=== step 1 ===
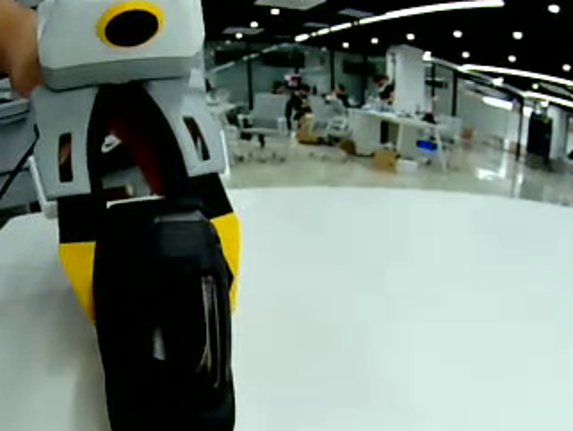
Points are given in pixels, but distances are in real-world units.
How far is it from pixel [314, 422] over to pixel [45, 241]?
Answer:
33.7 centimetres
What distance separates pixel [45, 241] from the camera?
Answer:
34.4 centimetres
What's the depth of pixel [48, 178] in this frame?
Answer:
15.5 centimetres
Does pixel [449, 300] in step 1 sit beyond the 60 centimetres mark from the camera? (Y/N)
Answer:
N
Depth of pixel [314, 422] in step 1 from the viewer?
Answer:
16.0 centimetres
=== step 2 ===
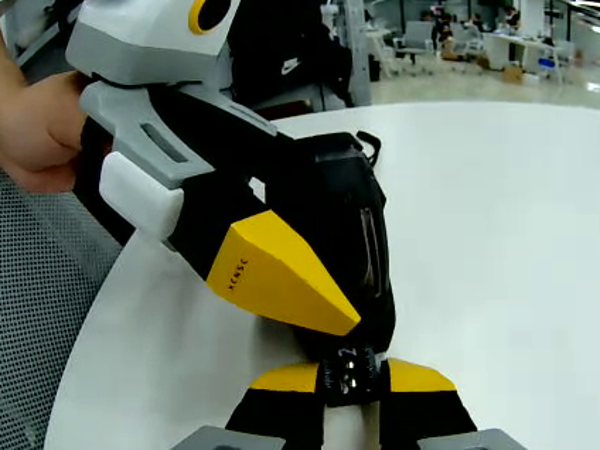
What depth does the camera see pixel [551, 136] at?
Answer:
29.7 centimetres
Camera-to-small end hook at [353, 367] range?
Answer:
11.6 centimetres
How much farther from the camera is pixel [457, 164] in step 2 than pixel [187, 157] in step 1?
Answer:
8.1 centimetres
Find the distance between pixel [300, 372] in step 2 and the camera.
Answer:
9.5 centimetres
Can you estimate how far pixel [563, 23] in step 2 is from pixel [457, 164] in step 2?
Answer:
596.6 centimetres
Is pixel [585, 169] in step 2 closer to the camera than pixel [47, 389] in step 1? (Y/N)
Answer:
N
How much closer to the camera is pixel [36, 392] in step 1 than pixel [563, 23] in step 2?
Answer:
256.7 centimetres
